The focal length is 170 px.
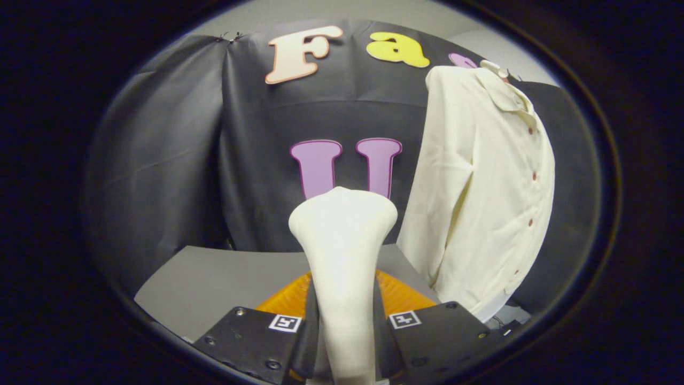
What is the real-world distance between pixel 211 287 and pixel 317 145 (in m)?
0.464

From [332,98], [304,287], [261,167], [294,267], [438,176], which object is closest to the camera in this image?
[304,287]

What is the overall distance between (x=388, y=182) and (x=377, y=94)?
1.011ft

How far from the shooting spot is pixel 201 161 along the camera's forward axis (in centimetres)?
31.2

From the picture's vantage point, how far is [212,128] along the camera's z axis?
314 millimetres

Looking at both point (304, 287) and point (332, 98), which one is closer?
point (304, 287)

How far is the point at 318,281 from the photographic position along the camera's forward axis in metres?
0.107

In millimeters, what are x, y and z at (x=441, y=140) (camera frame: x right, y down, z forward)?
(112, -80, 173)

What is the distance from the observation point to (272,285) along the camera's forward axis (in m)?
0.230

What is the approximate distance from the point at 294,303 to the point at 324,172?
0.449 metres

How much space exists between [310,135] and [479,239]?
0.472 meters

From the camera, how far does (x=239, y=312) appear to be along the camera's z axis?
58 mm

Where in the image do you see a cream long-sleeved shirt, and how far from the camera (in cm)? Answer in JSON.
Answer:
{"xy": [480, 187], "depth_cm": 16.3}

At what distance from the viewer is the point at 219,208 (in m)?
0.398

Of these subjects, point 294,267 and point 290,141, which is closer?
point 294,267

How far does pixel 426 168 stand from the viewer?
218mm

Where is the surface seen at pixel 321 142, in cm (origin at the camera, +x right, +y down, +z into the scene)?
(-6.7, -18.2, 46.2)

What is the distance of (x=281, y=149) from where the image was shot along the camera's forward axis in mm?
462

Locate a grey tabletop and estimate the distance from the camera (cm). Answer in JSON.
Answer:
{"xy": [214, 278], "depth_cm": 21.6}

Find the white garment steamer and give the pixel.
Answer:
(343, 243)
